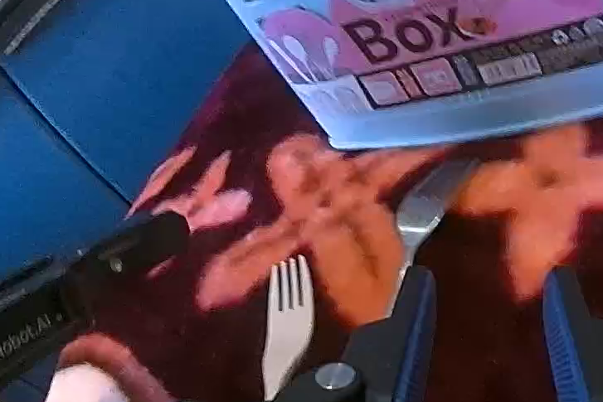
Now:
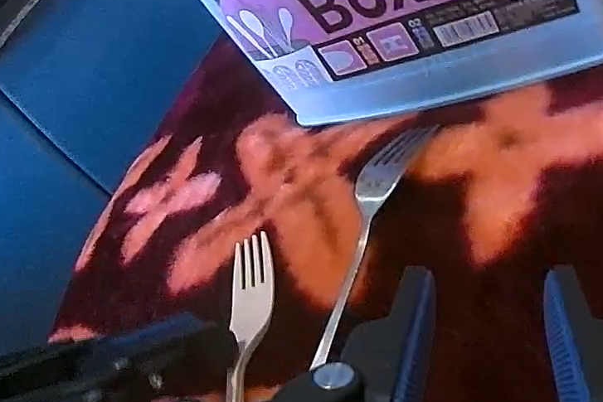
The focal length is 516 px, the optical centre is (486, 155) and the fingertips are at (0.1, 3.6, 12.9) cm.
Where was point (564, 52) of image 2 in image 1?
[601, 94]
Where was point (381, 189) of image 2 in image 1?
[423, 222]
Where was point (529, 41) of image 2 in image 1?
[568, 83]
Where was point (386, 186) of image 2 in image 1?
[428, 218]
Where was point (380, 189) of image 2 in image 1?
[422, 221]
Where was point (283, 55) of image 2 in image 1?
[323, 81]
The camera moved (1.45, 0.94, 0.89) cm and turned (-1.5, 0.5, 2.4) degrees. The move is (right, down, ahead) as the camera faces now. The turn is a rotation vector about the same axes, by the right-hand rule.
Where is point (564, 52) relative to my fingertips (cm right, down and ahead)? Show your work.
Same point in image 1: (601, 94)
Lens distortion: small
With the camera's turn undone = (601, 94) rotated by (1.5, -0.5, -2.4) degrees = (594, 76)
Parallax in x = 594 - 564 = 30 px
Pixels from centre = 594 - 486 = 108 px
Depth = (focal length × move right - pixels from centre × move ahead) / parallax = (516 × 1.45 - 108 × 0.89) / 30 = (748.2 - 96.12) / 30 = 652.08 / 30 = 21.7 cm
Right of the camera = (x - centre x) × depth / focal length = (564 - 486) × 21.7 / 516 = 3.3 cm
Down from the camera = (y - centre y) × depth / focal length = (52 - 155) × 21.7 / 516 = -4.3 cm
Offset = (right, down, depth) - fingertips = (3.3, -4.3, 21.7) - (0.1, 3.6, 12.9) = (3.2, -7.9, 8.8) cm
Between the fingers? no
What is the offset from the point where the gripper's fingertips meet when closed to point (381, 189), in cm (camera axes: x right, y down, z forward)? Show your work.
Same point in image 1: (423, 222)
Lens distortion: small
With the camera's turn undone = (423, 222) rotated by (1.5, -0.5, -2.4) degrees = (421, 211)
Parallax in x = 421 - 381 = 40 px
Pixels from centre = 421 - 486 = -65 px
Depth = (focal length × move right - pixels from centre × move ahead) / parallax = (516 × 1.45 - (-65) × 0.89) / 40 = (748.2 - (-57.85)) / 40 = 806.05 / 40 = 20.2 cm
Right of the camera = (x - centre x) × depth / focal length = (381 - 486) × 20.2 / 516 = -4.1 cm
Down from the camera = (y - centre y) × depth / focal length = (189 - 155) × 20.2 / 516 = 1.3 cm
Offset = (right, down, depth) - fingertips = (-4.1, 1.3, 20.2) - (0.1, 3.6, 12.9) = (-4.2, -2.3, 7.3) cm
Between the fingers? no
